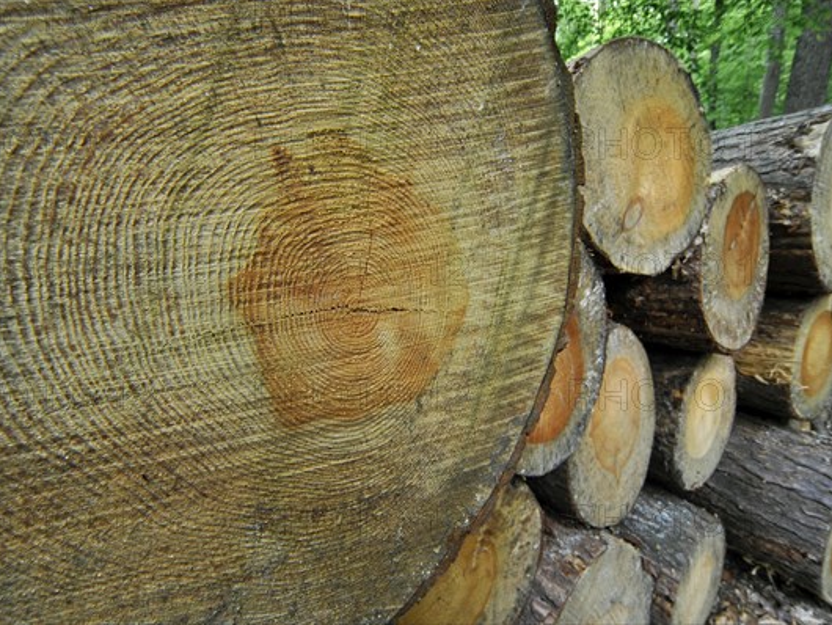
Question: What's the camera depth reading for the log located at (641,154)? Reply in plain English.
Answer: Roughly 1.052 meters.

